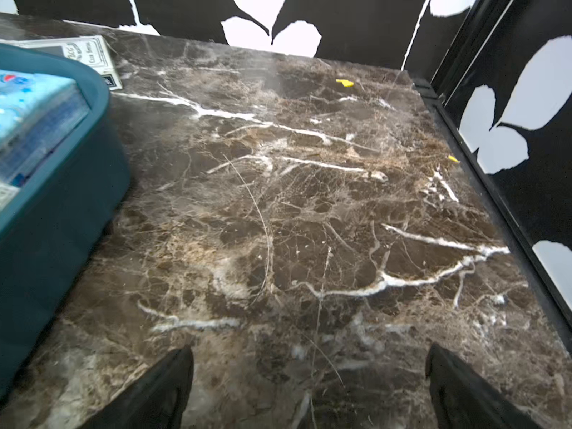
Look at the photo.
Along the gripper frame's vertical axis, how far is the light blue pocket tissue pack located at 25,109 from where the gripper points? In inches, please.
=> The up/down move of the end effector in its own frame that lines it up with the light blue pocket tissue pack located at 25,109 is 3.1 inches up.
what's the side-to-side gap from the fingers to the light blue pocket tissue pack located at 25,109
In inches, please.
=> 6.2 inches left, approximately.
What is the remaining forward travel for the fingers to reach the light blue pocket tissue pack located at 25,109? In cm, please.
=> The light blue pocket tissue pack located at 25,109: 8.1 centimeters.
